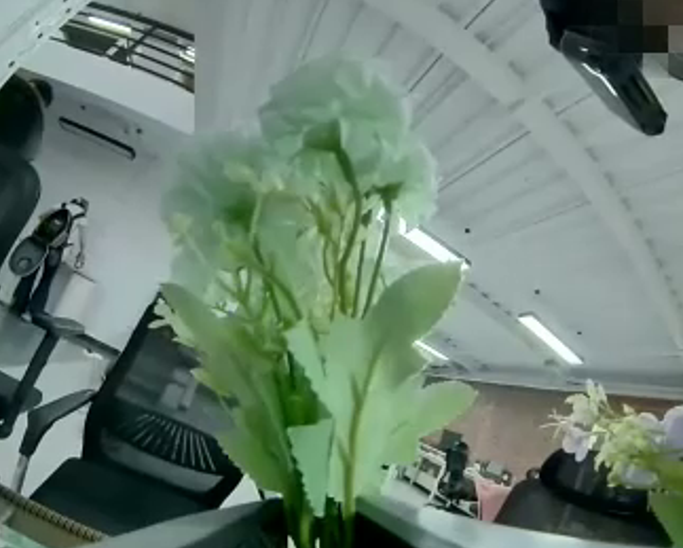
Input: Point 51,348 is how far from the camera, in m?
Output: 0.66
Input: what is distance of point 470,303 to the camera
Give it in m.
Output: 4.02
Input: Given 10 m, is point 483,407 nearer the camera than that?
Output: Yes
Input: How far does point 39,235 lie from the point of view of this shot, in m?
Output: 2.30
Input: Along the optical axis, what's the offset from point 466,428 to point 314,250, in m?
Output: -4.52
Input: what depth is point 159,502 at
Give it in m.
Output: 0.62
